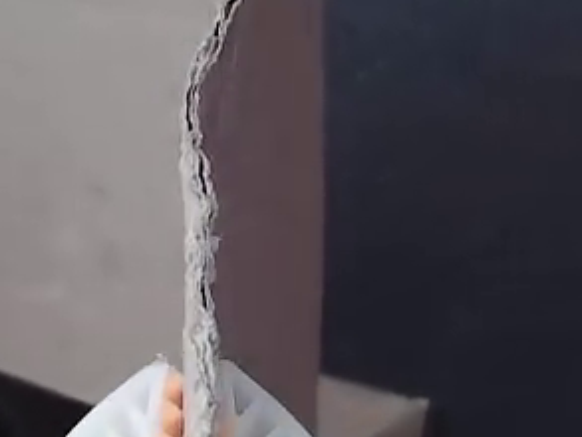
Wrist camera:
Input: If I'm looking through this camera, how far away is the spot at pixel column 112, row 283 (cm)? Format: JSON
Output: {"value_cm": 19.2}
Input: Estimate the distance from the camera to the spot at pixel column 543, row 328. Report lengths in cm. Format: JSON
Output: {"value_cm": 26.8}
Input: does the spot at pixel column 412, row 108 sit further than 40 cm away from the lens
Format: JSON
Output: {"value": false}
